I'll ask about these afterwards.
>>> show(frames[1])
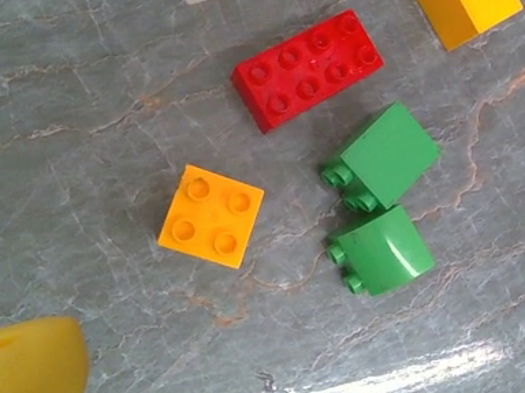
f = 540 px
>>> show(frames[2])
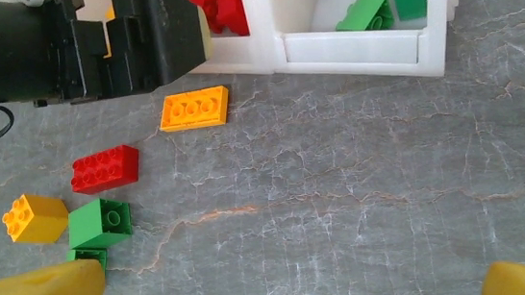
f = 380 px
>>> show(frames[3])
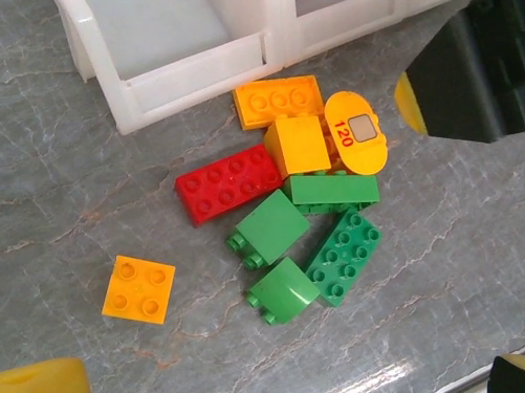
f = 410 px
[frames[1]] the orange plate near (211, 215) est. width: 3 cm
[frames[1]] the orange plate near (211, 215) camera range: 20 cm
